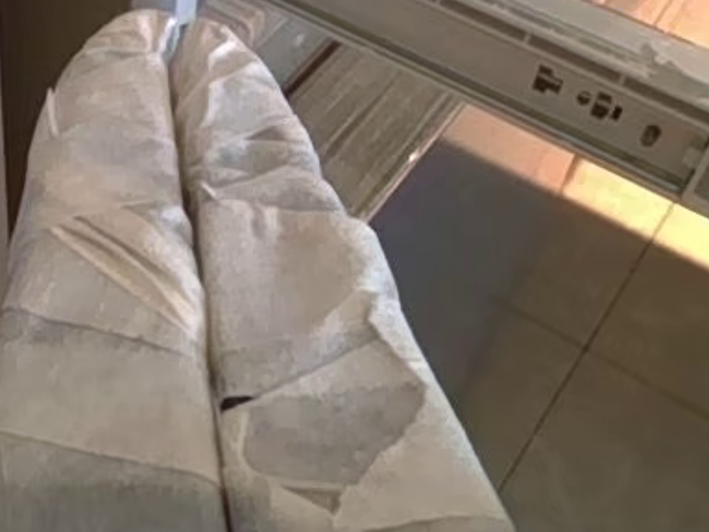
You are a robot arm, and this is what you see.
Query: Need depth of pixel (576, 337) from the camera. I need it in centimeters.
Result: About 133.1 centimeters.
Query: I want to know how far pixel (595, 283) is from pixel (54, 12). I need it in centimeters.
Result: About 106.8 centimeters.
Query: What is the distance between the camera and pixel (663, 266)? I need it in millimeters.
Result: About 1403 millimeters.
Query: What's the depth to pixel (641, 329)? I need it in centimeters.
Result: About 135.6 centimeters.
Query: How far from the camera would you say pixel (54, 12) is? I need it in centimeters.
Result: About 36.6 centimeters.
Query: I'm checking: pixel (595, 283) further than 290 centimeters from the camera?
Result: No.
